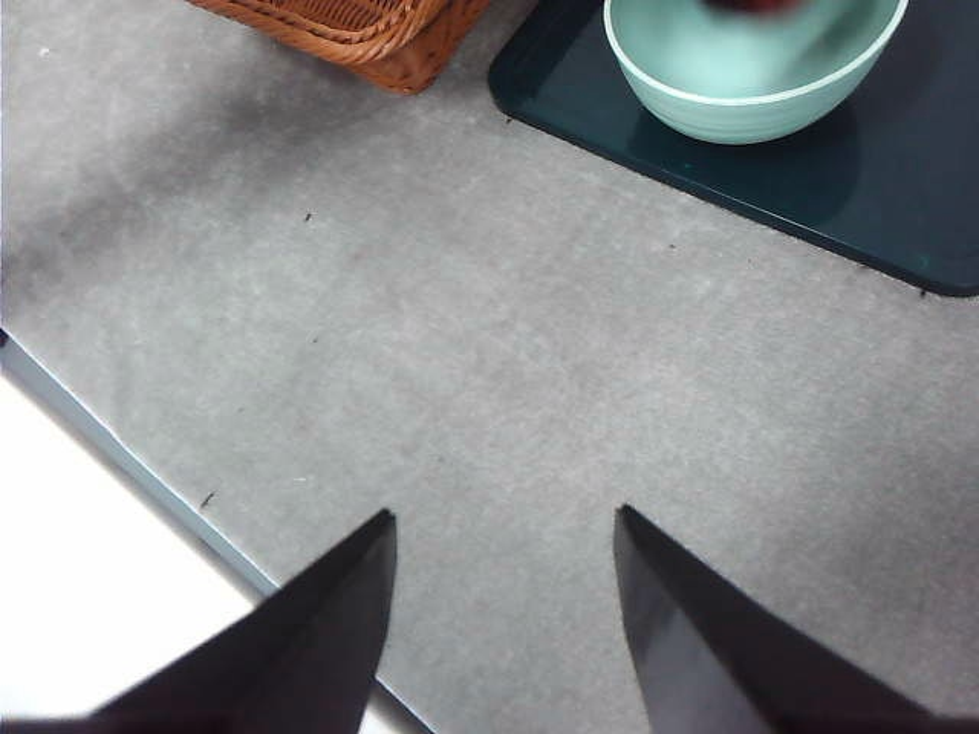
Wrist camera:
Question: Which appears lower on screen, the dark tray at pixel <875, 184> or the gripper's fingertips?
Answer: The gripper's fingertips are lower in the frame.

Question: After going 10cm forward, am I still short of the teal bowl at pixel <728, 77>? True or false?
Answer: true

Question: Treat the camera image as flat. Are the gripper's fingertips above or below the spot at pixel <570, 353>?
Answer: The gripper's fingertips appear below the spot at pixel <570, 353> in the camera image.

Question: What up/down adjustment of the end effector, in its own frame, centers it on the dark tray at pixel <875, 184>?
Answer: Shift 3.7cm up.

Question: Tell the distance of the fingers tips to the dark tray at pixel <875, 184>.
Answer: Distance is 26.3cm.

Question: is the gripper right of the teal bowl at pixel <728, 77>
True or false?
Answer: false

